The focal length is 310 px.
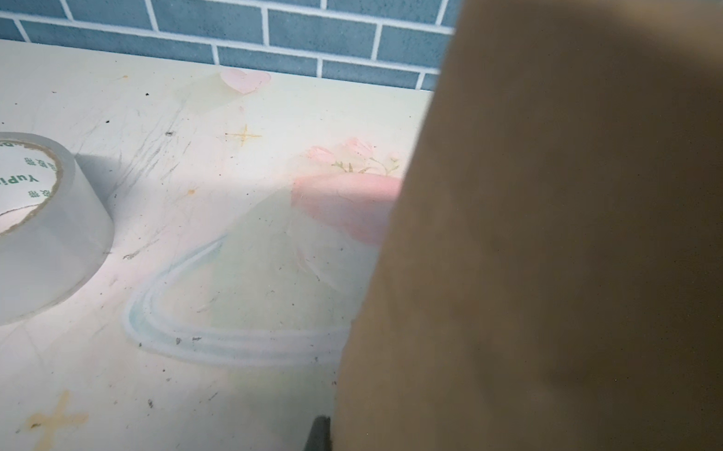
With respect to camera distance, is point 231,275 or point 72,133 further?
point 72,133

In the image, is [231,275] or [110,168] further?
[110,168]

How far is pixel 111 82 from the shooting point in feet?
0.97

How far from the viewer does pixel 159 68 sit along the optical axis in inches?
12.69

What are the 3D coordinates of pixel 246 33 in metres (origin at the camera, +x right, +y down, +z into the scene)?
(-0.135, -0.206, 0.364)

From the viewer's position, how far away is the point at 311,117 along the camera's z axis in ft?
1.02

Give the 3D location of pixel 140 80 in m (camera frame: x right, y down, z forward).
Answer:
(-0.224, -0.136, 0.304)

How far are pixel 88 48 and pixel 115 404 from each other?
41.7 centimetres

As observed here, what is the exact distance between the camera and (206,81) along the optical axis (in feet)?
1.05

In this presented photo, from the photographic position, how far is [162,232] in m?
0.20

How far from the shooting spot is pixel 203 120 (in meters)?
0.28

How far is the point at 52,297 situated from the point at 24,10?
0.38m

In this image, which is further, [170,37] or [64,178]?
[170,37]

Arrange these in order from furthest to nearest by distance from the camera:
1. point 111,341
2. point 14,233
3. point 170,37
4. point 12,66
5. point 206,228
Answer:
point 170,37 → point 12,66 → point 206,228 → point 111,341 → point 14,233

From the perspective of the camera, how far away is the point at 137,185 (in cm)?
21.7

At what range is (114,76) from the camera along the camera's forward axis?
0.988ft

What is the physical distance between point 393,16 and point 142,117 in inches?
10.87

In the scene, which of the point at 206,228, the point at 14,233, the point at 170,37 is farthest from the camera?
the point at 170,37

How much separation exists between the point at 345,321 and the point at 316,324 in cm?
1.7

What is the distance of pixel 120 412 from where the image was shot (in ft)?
0.42

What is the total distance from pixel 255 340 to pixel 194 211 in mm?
103

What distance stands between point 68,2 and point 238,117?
246mm

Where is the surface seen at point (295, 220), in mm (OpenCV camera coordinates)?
(-50, -3, 223)
